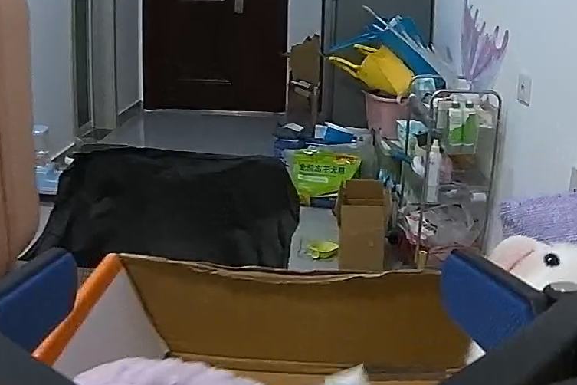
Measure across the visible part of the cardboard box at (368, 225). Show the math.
Actual size ≈ 16.6 cm
Edges: (339, 225), (386, 225)
Size in pixels = 386 - 339 = 47 px
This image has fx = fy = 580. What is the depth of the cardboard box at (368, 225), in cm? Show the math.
Distance = focal length × actual size / size in pixels = 580 × 16.6 / 47 = 204.9 cm
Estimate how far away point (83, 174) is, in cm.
114.5
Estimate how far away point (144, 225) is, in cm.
111.2
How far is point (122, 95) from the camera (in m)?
4.415
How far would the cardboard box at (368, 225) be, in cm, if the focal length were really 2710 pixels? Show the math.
Distance = focal length × actual size / size in pixels = 2710 × 16.6 / 47 = 957.1 cm
